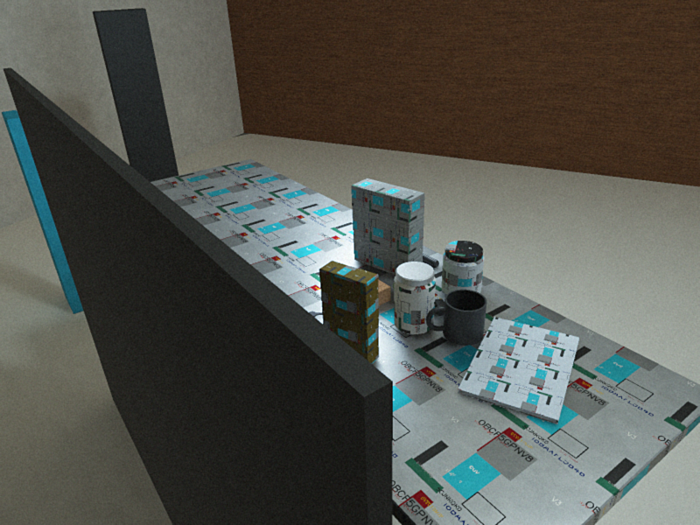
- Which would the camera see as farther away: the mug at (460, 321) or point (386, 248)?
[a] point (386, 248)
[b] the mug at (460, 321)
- [a] point (386, 248)
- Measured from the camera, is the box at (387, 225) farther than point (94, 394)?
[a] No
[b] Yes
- [a] No
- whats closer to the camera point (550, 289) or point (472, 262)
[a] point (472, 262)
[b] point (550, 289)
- [a] point (472, 262)
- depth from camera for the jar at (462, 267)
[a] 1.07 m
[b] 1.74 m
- [a] 1.07 m
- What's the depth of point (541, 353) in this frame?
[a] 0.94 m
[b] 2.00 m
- [a] 0.94 m
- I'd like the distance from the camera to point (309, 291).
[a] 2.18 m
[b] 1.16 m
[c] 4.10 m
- [b] 1.16 m
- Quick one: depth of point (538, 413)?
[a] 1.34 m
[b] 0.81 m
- [b] 0.81 m
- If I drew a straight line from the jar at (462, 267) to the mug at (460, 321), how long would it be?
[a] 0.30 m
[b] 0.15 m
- [b] 0.15 m
